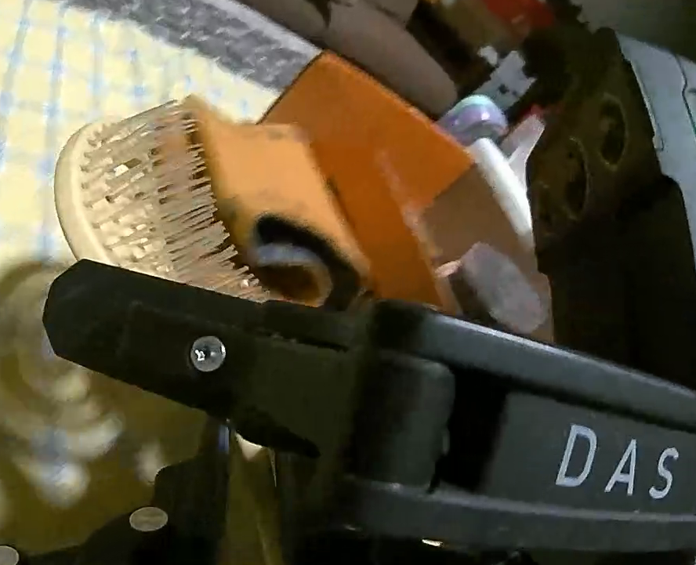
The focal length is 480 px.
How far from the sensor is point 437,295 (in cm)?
22.4

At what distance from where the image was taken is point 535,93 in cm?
219.0

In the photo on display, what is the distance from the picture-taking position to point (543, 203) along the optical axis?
150 mm

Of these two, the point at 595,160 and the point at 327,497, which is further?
the point at 595,160

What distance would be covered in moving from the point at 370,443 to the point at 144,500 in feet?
0.47

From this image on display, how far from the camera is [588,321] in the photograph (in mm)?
117

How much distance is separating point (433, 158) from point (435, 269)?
260 mm

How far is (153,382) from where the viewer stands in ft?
0.23

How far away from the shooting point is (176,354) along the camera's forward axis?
6.8 centimetres

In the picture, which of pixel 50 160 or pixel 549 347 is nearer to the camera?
pixel 549 347

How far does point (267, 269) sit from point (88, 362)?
0.439 feet

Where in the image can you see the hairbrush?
[146,197]

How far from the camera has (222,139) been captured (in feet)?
0.73

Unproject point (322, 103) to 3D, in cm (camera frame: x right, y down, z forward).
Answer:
(-1.3, -11.8, 30.5)

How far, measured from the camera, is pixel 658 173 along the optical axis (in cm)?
8.0

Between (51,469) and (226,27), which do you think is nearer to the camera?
(51,469)

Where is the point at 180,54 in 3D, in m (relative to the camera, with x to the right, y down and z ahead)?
(-0.129, -0.190, 0.350)

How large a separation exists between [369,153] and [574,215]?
16.1cm
